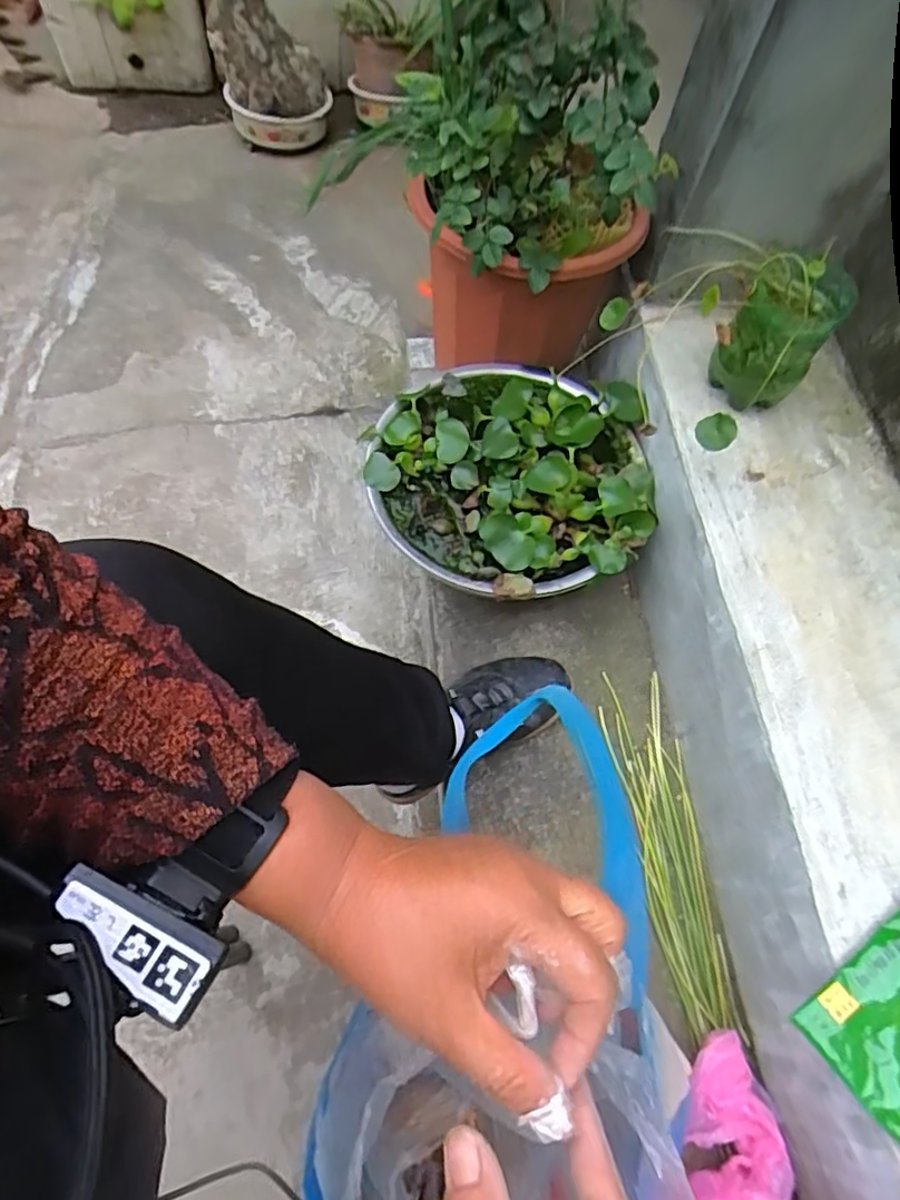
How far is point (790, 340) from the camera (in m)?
0.667
